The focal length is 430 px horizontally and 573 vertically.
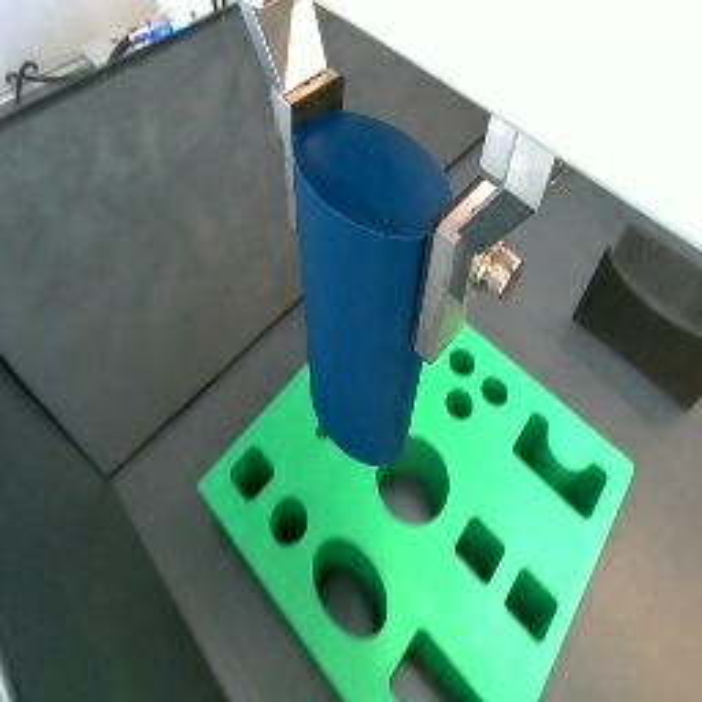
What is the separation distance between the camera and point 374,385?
163 millimetres

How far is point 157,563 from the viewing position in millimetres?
333

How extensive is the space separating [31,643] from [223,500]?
0.13 meters

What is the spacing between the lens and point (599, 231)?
50.7 centimetres

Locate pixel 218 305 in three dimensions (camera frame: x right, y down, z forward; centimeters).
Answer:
(-11.7, -3.4, 40.5)

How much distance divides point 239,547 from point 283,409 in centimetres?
8.4

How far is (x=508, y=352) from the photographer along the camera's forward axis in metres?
0.43

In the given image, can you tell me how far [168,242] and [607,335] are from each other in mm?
427

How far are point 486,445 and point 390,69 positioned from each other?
0.35 meters

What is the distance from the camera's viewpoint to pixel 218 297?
40.4 cm

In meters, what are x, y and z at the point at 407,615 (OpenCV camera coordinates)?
(0.041, 0.124, 0.271)

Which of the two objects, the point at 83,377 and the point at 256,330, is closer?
the point at 83,377

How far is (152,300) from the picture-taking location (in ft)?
1.23

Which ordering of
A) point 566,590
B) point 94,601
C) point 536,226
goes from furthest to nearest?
point 536,226 > point 566,590 > point 94,601

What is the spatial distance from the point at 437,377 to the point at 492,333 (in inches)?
4.64

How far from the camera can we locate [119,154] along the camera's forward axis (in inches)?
14.02

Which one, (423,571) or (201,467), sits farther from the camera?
(201,467)

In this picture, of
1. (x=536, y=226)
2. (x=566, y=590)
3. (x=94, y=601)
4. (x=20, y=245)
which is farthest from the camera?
(x=536, y=226)

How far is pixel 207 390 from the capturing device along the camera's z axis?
0.40 meters

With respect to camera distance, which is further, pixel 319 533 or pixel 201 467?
pixel 201 467

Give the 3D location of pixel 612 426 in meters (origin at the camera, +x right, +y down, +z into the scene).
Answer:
(0.247, 0.050, 0.389)

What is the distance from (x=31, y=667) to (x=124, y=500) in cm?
17.8

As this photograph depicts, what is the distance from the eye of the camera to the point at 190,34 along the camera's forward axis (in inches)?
15.09
